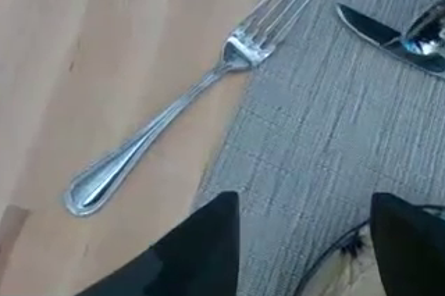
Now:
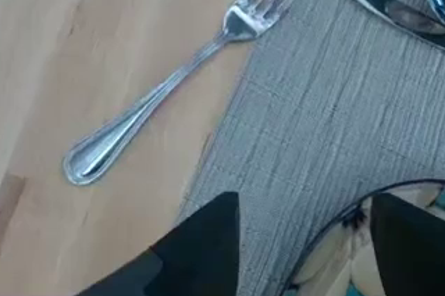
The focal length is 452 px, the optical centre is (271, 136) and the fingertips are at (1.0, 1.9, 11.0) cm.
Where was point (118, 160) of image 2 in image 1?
[119, 190]
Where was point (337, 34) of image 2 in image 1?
[332, 62]
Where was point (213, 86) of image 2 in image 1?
[211, 116]
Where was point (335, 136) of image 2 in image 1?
[333, 163]
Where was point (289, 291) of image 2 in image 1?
out of view
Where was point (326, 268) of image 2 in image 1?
out of view
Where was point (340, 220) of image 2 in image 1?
[338, 247]
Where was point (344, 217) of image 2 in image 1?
[342, 244]
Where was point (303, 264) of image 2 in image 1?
[303, 292]
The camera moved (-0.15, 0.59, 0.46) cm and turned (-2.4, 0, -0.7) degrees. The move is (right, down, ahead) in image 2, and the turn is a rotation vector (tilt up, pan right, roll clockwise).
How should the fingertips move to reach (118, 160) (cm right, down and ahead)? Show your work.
In image 1: (119, 190)
Lens distortion: small
Corrected for the turn = (119, 190) rotated by (2.4, 0, 0.7) degrees = (119, 169)
Disparity in y = 169 - 160 = 9 px, too small to triangulate
Depth: about 24.9 cm
Right of the camera = (x - centre x) * depth / focal length = (118 - 271) * 24.9 / 452 = -8.4 cm
Down from the camera = (y - centre y) * depth / focal length = (160 - 136) * 24.9 / 452 = 1.3 cm
From the fingertips = (right, down, depth) - fingertips = (-8.4, 1.3, 24.9) - (1.0, 1.9, 11.0) = (-9.4, -0.6, 13.9) cm
Would the fingertips close on that exact spot? no
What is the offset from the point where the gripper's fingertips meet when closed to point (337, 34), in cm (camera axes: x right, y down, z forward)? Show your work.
In image 1: (332, 62)
Lens distortion: small
Corrected for the turn = (332, 62) rotated by (2.4, 0, 0.7) degrees = (333, 43)
Disparity in y = 43 - 34 = 9 px, too small to triangulate
Depth: about 30.2 cm
Right of the camera = (x - centre x) * depth / focal length = (337 - 271) * 30.2 / 452 = 4.4 cm
Down from the camera = (y - centre y) * depth / focal length = (34 - 136) * 30.2 / 452 = -6.8 cm
From the fingertips = (right, down, depth) - fingertips = (4.4, -6.8, 30.2) - (1.0, 1.9, 11.0) = (3.4, -8.7, 19.2) cm
Would the fingertips close on that exact spot? no
